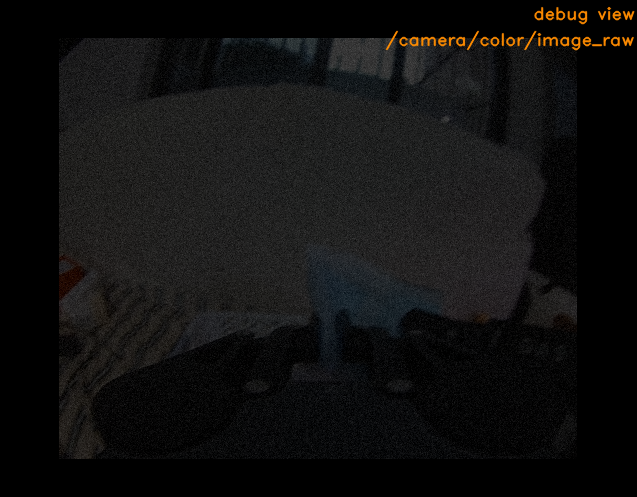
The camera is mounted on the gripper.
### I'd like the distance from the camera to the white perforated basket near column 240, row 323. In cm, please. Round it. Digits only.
31

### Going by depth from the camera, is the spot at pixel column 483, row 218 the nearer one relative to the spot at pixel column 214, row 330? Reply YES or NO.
NO

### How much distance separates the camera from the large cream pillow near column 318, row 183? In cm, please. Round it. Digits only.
42

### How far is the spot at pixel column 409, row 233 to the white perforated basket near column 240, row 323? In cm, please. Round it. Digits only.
34

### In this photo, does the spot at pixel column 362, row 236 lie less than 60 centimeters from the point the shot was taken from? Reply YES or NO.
YES

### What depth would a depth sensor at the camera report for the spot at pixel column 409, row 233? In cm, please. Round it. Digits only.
44

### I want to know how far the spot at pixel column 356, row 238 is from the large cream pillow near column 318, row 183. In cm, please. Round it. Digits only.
12

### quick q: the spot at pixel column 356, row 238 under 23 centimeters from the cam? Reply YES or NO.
NO

